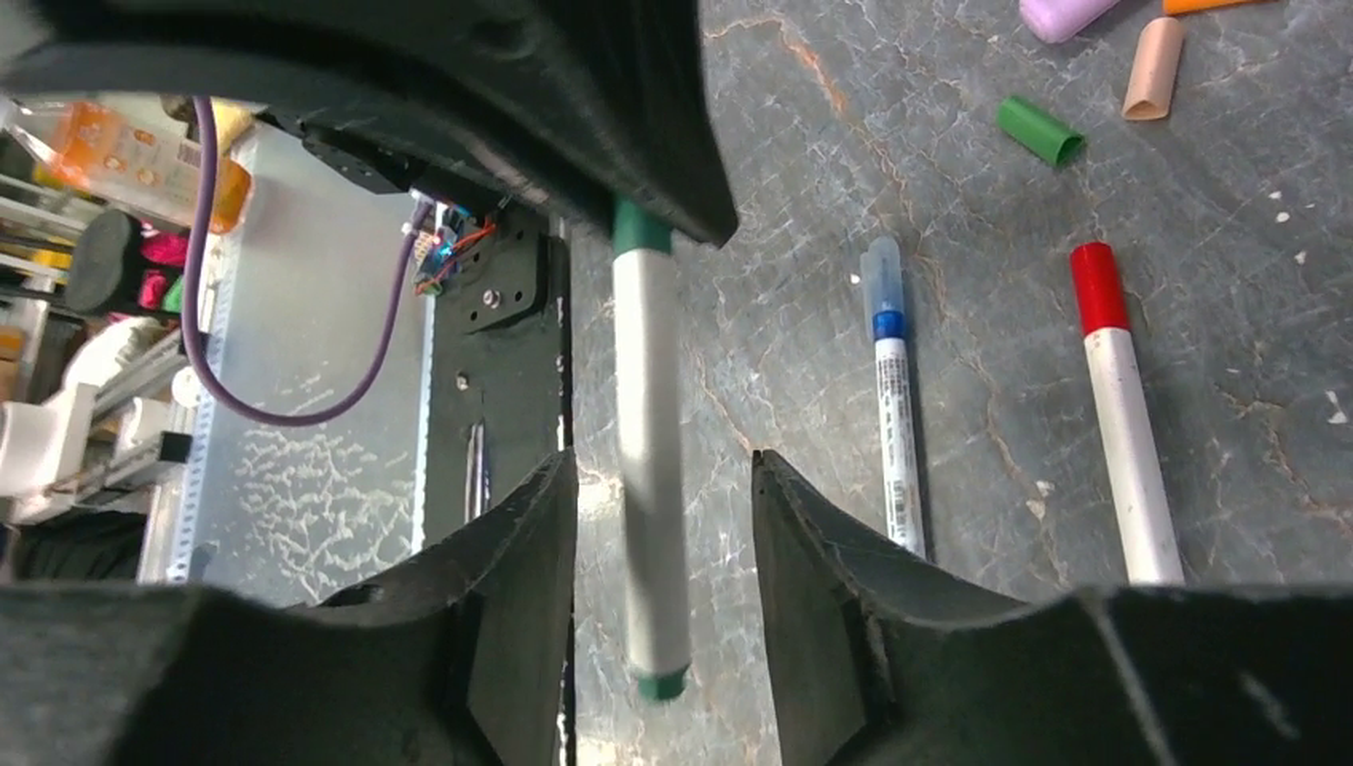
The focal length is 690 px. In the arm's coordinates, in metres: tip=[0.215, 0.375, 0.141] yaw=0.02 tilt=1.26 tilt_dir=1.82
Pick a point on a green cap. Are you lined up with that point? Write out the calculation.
Green cap: at (1031, 126)
Where the gripper would land if lowered straight down: (665, 462)
Gap right in the image ~ 0.073 m
Gap up in the image ~ 0.131 m
Image right, in the arm's axes = (cos(yaw), sin(yaw)) = (cos(0.02), sin(0.02)) = (1.000, 0.020)
Image up, in the arm's axes = (-sin(yaw), cos(yaw)) = (-0.020, 1.000)
Move = gap right * image right + gap up * image up = 0.073 * (1.000, 0.020) + 0.131 * (-0.020, 1.000) = (0.070, 0.132) m
Goal = tip + move = (0.215, 0.375) + (0.070, 0.132) = (0.285, 0.507) m
Length of the move = sqrt(0.070**2 + 0.132**2) = 0.149 m
Lined up (within 0.02 m)? 0.149 >= 0.02, so no
